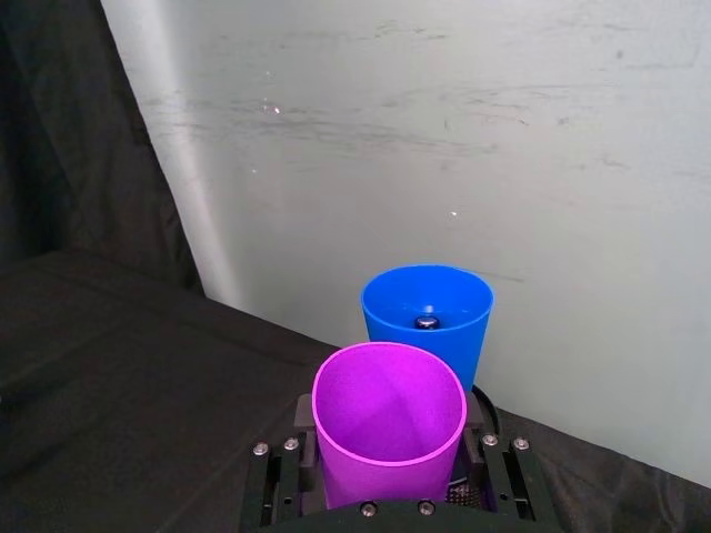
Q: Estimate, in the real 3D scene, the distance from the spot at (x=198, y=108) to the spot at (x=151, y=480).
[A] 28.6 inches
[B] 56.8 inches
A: A
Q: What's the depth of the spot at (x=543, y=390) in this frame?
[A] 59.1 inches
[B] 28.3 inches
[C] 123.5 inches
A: B
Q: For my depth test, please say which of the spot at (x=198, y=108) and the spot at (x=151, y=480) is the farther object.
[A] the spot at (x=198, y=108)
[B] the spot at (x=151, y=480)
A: A
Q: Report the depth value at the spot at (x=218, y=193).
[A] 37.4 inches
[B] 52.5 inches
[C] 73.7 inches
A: A
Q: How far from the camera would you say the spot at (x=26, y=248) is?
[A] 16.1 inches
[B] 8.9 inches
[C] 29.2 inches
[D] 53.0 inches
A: C
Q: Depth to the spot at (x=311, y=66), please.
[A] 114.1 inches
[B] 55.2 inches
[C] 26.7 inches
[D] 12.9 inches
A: C
